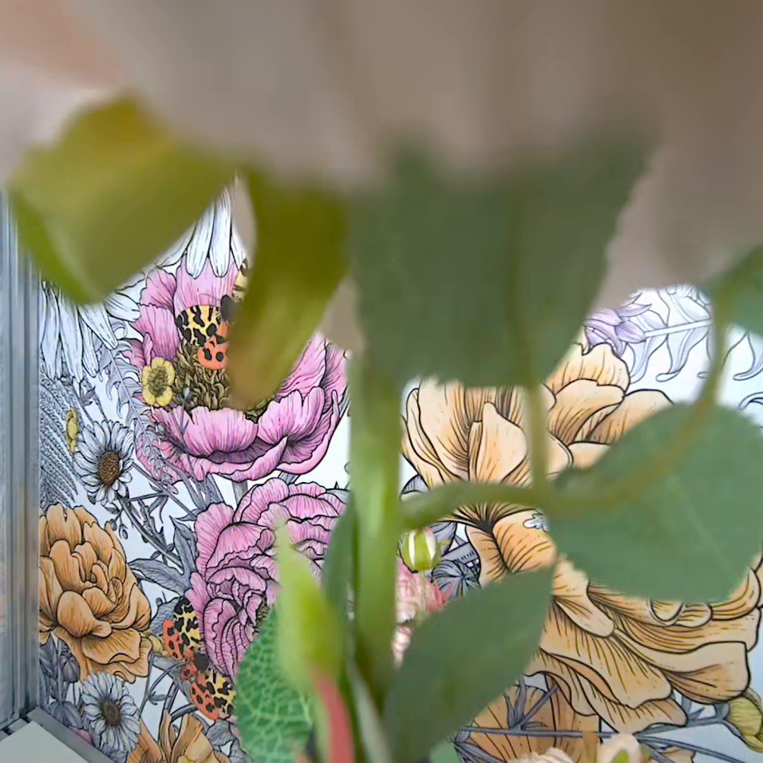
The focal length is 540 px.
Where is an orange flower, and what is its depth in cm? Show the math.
Location: (97, 613)
Opposite edges: (94, 672), (96, 519)
Apparent span = sqrt((96 - 94)^2 + (672 - 519)^2) = 153 px
Actual span: about 21.7 cm
Distance = focal length * actual span / apparent span = 540 * 21.7 / 153 = 76.6 cm
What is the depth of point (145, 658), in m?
0.735
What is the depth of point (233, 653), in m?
0.663
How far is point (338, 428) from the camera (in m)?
0.565
